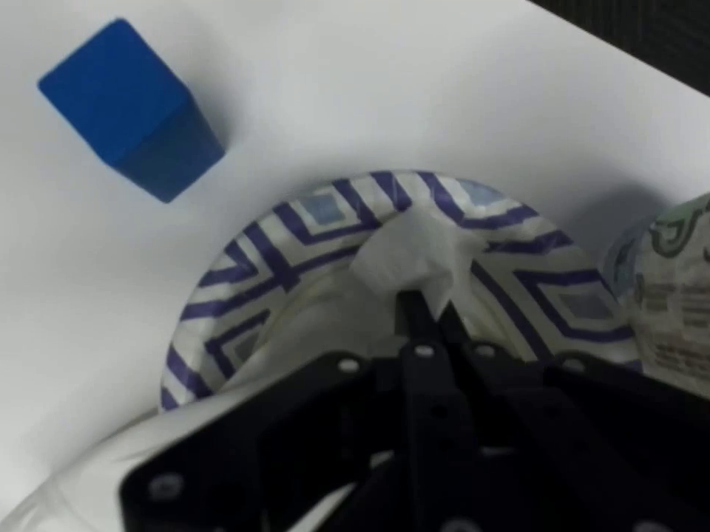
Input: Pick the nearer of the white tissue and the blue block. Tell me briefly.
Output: Should be the blue block.
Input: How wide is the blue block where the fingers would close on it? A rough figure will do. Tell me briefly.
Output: I'd estimate 0.03 meters.
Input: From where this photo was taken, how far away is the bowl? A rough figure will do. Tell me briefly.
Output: Around 0.19 meters.
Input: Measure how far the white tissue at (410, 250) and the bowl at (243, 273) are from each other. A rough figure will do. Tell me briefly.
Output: 0.06 meters
